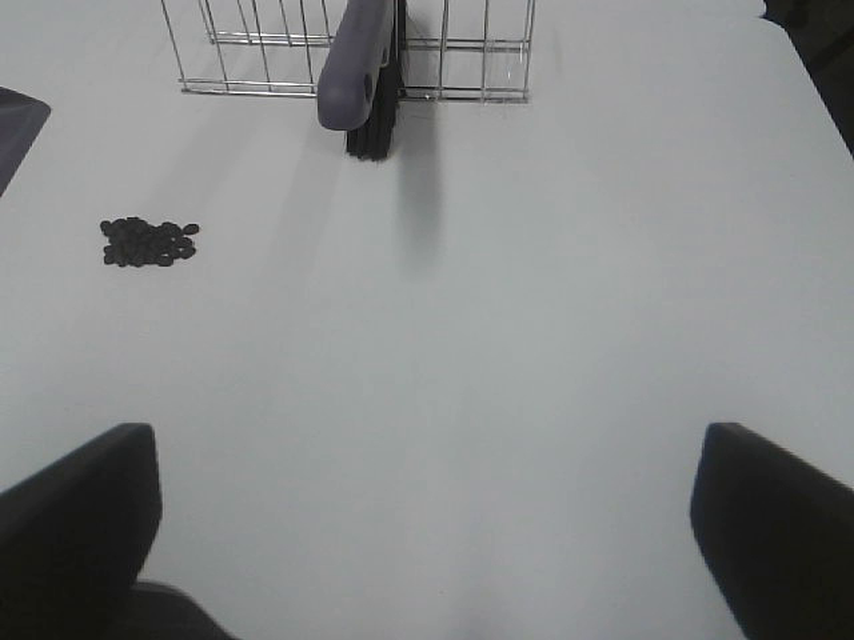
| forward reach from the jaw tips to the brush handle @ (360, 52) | 0.290 m |
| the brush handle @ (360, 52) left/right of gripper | Left |
